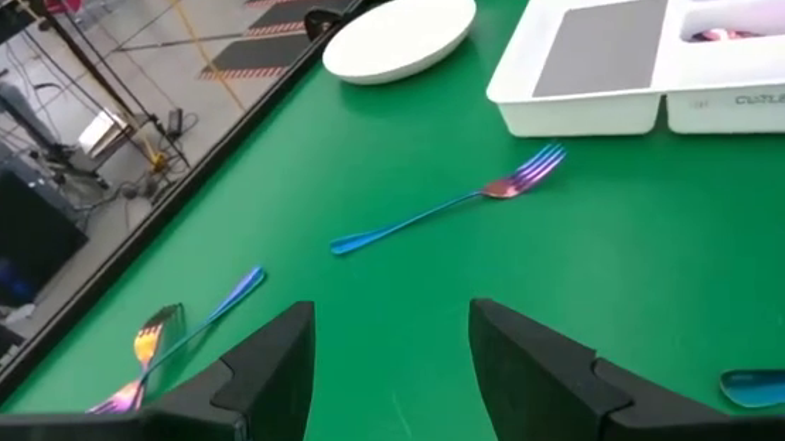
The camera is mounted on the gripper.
| the slim iridescent utensil at (x=756, y=387) side-to-side offset | right: 19.1 cm |
| the fork at (x=512, y=184) side-to-side offset | right: 12.2 cm |
| the teal handle at (x=355, y=240) side-to-side offset | left: 0.6 cm |
